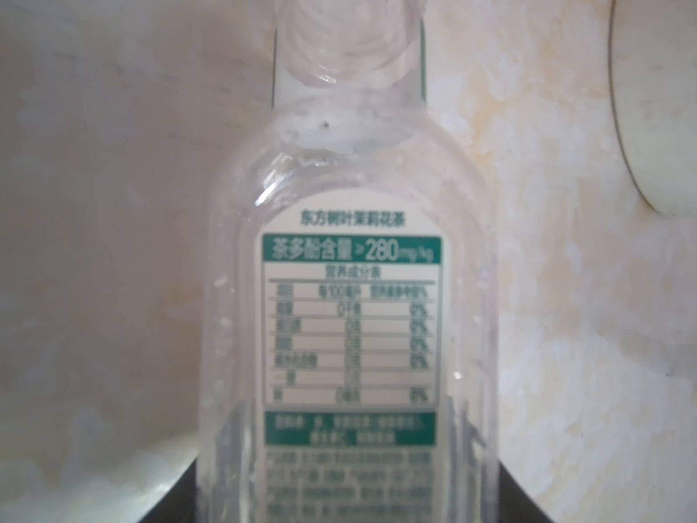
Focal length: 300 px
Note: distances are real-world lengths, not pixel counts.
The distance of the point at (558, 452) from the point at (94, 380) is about 25.7 cm.
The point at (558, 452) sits 20.2 cm from the camera.
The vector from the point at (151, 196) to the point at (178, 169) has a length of 1.2 cm.
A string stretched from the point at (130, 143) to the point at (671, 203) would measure 34.0 cm.
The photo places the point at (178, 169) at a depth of 9.3 cm.
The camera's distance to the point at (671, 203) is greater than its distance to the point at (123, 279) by 13.6 cm.
